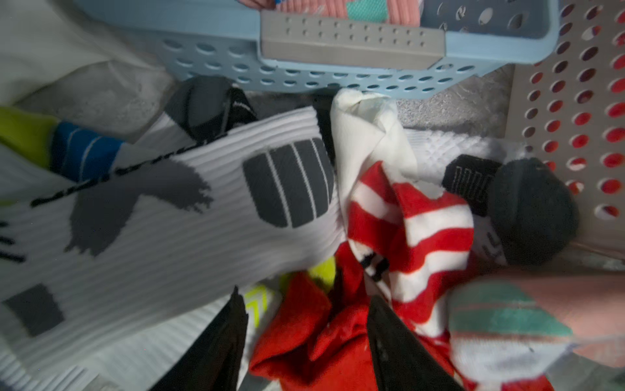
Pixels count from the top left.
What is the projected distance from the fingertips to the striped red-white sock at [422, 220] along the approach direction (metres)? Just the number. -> 0.037
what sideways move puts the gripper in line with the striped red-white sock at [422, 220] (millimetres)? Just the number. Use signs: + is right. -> +64
